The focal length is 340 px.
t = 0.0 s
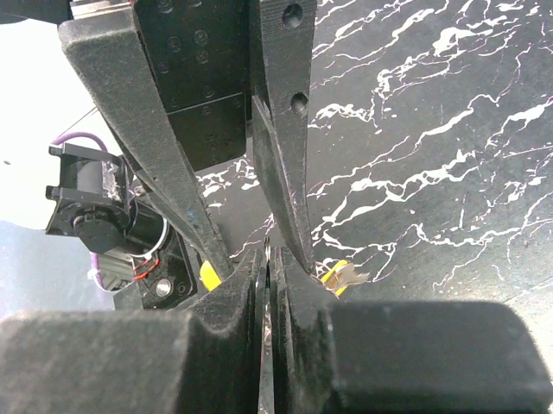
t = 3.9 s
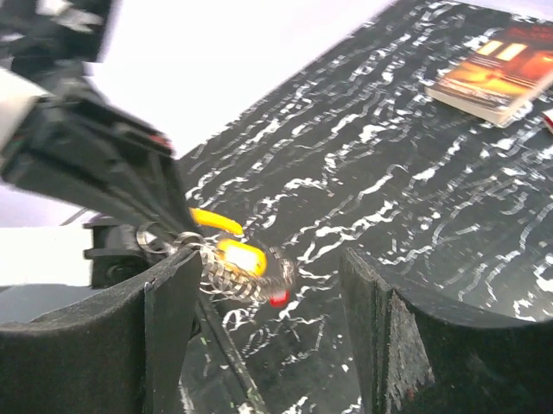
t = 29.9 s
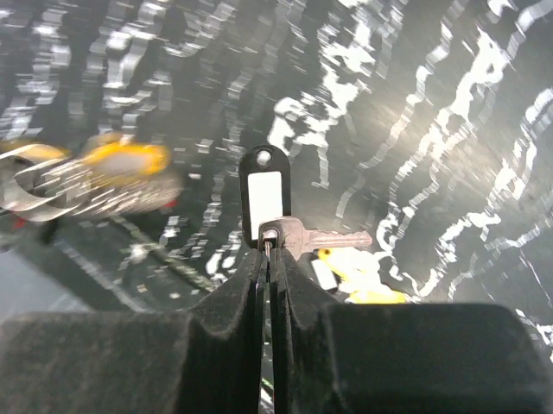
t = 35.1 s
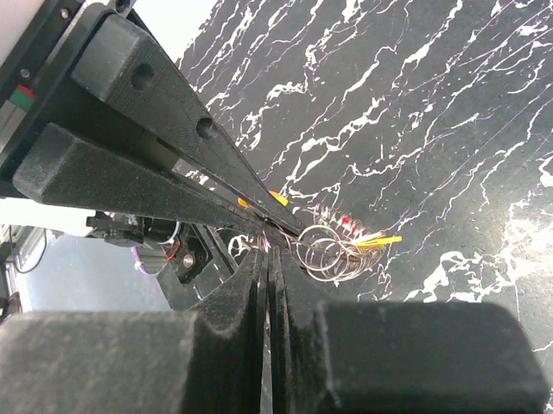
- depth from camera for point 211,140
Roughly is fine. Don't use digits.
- thirteen centimetres
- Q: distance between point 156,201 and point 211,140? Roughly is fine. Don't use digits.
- three centimetres
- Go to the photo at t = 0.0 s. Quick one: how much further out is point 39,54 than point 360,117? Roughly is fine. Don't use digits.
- fourteen centimetres
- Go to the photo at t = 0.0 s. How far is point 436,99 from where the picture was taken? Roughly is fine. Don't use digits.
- thirty-five centimetres
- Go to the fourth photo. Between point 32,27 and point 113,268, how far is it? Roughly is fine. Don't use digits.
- sixty-one centimetres
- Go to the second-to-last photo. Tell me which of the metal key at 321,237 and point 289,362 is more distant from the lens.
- the metal key at 321,237
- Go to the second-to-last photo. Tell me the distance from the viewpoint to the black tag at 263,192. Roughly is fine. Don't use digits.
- fourteen centimetres
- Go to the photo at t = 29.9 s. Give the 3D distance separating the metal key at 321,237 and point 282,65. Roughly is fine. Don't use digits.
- twenty-two centimetres
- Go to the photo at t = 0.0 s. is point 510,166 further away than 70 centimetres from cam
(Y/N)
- N
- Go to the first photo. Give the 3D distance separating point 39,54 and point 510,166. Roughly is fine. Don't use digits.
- sixty-four centimetres
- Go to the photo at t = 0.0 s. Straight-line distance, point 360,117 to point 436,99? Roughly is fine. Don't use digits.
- eight centimetres
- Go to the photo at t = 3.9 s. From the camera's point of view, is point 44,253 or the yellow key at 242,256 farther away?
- point 44,253
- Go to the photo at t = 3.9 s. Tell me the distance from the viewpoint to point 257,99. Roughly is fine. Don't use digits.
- seventy-one centimetres
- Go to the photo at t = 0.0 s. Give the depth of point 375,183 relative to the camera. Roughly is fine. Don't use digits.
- thirty-four centimetres
